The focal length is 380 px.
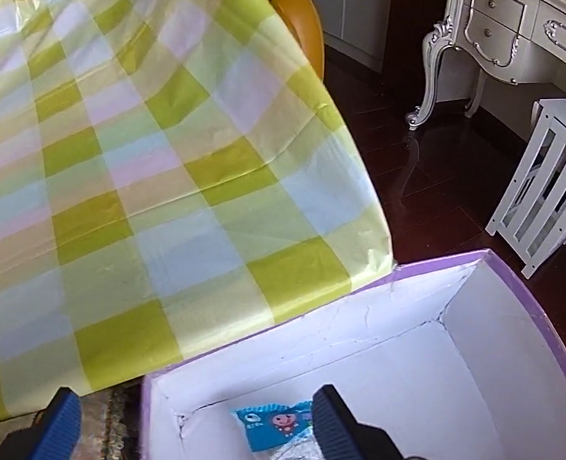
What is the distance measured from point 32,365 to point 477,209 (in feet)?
4.441

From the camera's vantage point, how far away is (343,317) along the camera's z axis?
11.36 inches

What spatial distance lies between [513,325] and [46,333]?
1.194ft

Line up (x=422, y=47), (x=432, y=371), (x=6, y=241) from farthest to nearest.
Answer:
(x=422, y=47) → (x=432, y=371) → (x=6, y=241)

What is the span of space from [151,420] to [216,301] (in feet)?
0.262

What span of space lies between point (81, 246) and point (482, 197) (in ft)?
4.483

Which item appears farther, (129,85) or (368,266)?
(129,85)

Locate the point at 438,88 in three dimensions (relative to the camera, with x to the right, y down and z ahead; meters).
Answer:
(0.698, -0.626, 1.483)

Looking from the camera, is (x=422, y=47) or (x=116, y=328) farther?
(x=422, y=47)

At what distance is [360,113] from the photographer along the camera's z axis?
1.553 metres

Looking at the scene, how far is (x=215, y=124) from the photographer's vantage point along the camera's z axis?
0.316 meters

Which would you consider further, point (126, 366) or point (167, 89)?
point (167, 89)

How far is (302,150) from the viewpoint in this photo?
28.1cm

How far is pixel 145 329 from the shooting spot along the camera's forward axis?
0.652 ft

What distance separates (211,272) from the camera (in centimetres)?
22.8

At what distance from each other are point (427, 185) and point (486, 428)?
1.078 meters

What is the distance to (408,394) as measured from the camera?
31.8 centimetres

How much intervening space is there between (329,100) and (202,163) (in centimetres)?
11.0

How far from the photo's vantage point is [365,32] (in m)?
1.765

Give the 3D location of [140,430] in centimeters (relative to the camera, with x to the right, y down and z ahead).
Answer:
(-7.6, 11.0, 17.7)

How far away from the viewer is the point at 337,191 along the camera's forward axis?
0.879 feet

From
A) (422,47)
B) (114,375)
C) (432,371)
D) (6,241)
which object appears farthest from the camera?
(422,47)

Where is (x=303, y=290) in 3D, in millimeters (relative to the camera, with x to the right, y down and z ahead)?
(13, 36, 227)
